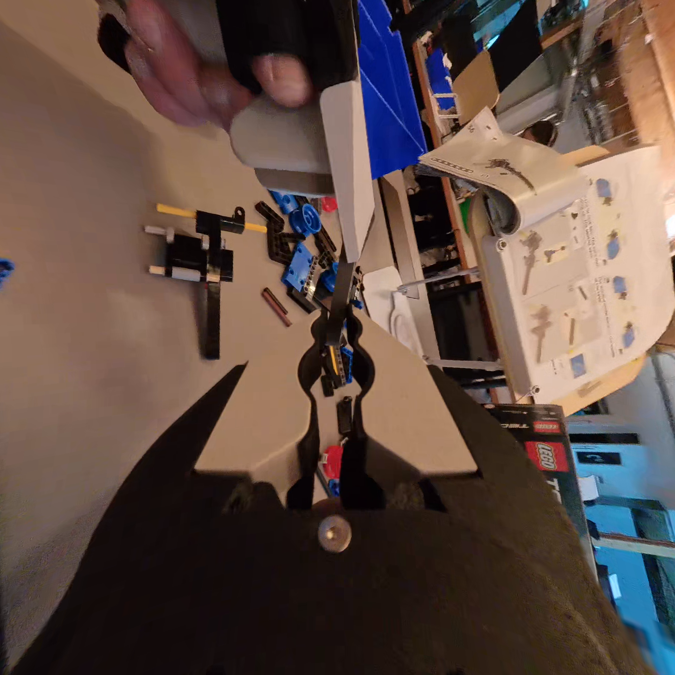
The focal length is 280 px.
### What's the additional depth of the instruction booklet located at 584,274 compared with the beam located at 339,292? In centimeters, please.
23.6 cm

### From the camera's point of view, which is nearer: point 417,541 or point 526,352?
point 417,541

### Out of point 660,468 and point 170,402, which one is the farther away?
point 660,468

